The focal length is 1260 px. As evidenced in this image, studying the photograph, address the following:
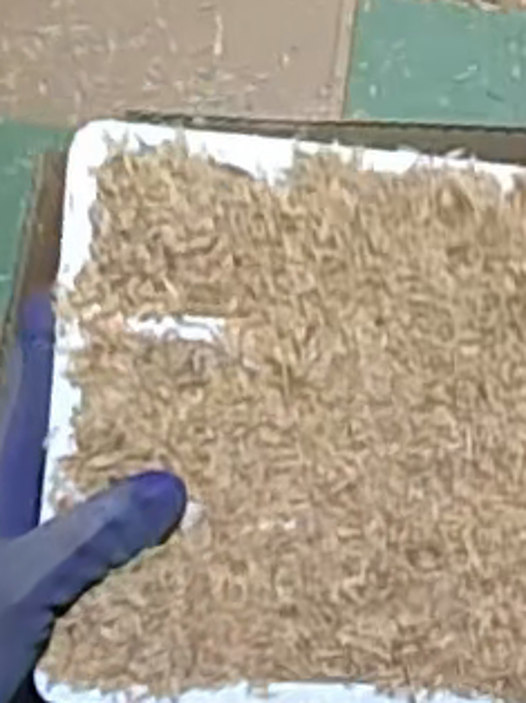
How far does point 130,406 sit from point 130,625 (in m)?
0.07

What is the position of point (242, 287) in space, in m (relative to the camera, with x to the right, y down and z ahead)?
(-0.006, -0.020, 0.405)

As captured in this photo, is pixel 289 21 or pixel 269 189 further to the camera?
pixel 289 21

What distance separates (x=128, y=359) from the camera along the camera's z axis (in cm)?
39.9

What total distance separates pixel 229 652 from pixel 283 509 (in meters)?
0.05

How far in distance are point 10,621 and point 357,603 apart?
10.9cm

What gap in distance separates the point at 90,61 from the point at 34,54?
0.091 ft

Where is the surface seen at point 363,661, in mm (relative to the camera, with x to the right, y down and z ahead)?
(32, 100, 400)

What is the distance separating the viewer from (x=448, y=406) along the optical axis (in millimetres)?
406

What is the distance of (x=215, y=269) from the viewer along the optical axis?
0.41m

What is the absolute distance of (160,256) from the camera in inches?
15.89

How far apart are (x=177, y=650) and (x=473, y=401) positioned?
12.4 cm

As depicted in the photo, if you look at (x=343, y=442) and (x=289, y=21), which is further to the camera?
(x=289, y=21)

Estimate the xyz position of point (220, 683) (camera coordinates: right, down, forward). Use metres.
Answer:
(-0.014, 0.106, 0.396)

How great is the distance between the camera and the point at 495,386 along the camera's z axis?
40.7cm

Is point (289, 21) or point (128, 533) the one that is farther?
point (289, 21)

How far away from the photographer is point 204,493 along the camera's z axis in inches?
15.67

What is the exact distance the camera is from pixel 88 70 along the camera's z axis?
25.58 inches

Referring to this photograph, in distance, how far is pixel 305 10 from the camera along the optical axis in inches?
25.63

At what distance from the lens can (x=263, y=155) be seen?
0.41 metres

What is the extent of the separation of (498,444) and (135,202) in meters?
0.14
